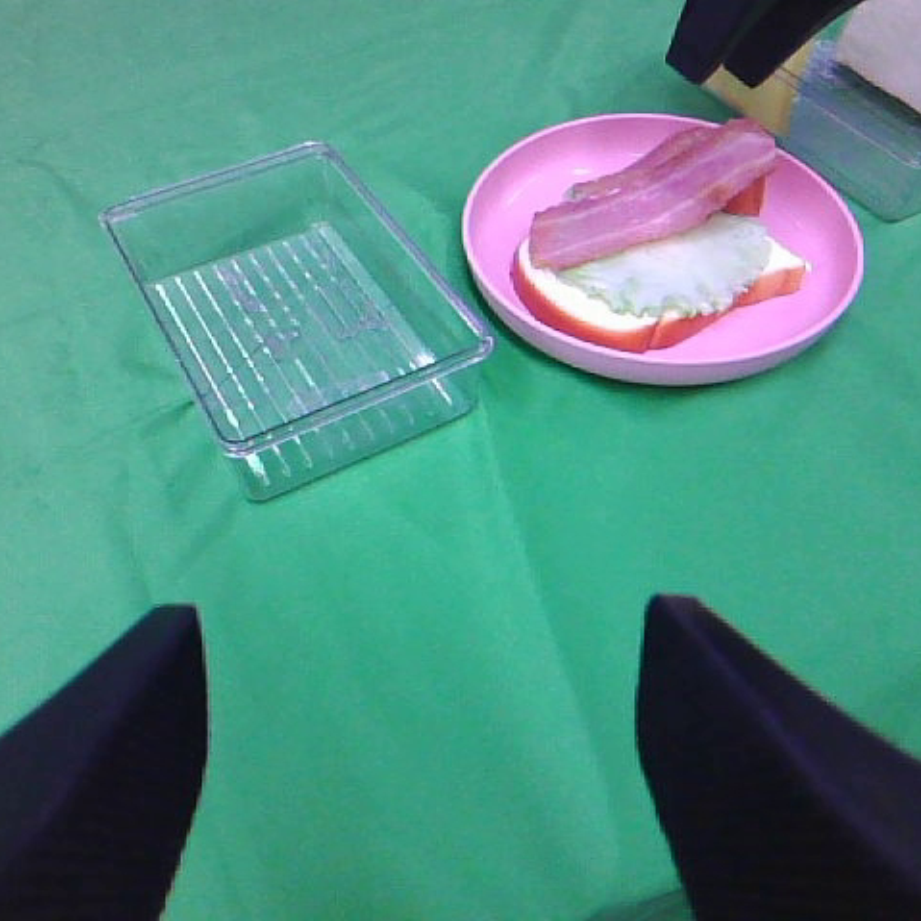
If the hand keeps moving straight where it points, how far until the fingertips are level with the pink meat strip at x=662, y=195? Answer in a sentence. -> In the pointing direction, the distance still to close between the jaws and the pink meat strip at x=662, y=195 is 0.408 m.
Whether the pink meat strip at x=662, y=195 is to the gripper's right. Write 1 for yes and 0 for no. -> 1
